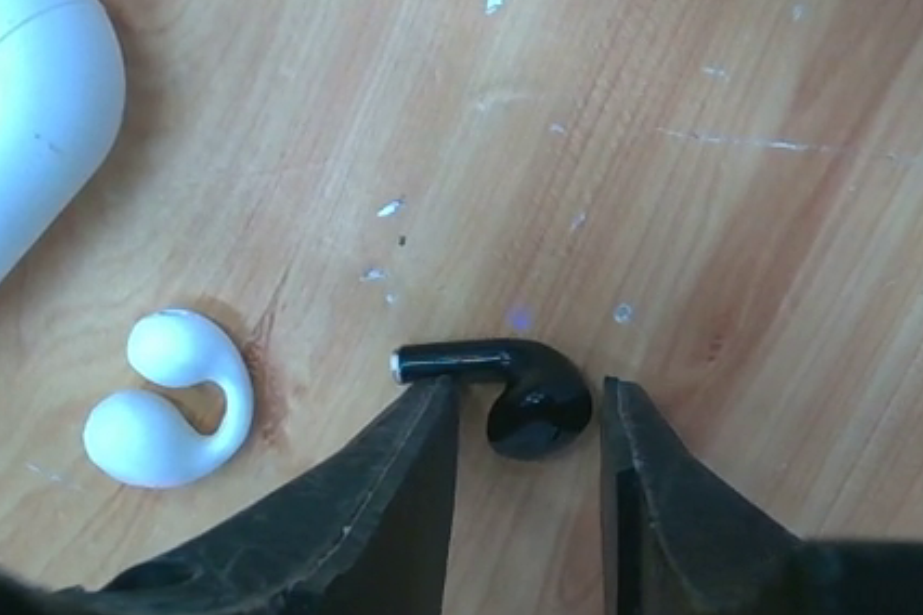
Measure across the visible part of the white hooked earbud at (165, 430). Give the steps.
Actual size ≈ 2.7 cm
Opposite edges: (137, 487), (217, 328)
Size in the image = √((217 - 137)² + (487 - 328)²) = 178 px
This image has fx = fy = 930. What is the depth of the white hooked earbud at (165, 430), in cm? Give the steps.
Depth = focal length × actual size / size in the image = 930 × 2.7 / 178 = 14.1 cm
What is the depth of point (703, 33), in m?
0.140
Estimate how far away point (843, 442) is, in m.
0.154
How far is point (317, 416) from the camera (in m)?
0.153
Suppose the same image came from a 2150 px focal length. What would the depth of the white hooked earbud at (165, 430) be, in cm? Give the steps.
Depth = focal length × actual size / size in the image = 2150 × 2.7 / 178 = 32.6 cm
